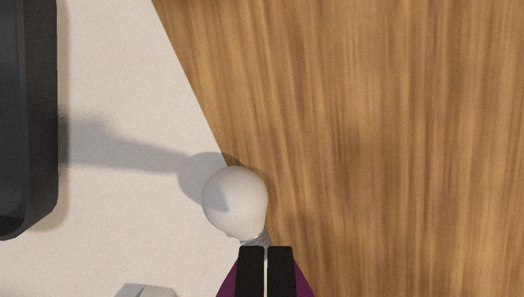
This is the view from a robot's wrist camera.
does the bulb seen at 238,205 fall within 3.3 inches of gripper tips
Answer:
yes
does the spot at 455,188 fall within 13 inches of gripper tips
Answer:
yes
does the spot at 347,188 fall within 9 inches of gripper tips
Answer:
yes
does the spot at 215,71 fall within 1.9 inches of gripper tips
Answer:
no
